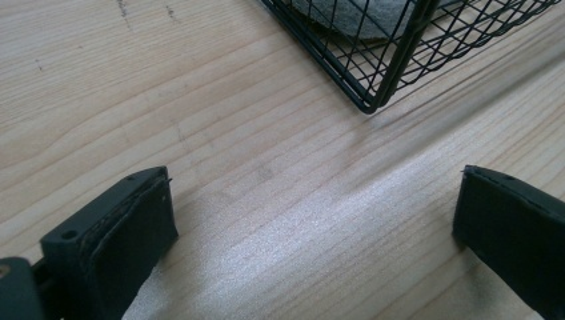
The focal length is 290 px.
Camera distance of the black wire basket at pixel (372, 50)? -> about 13.3 centimetres
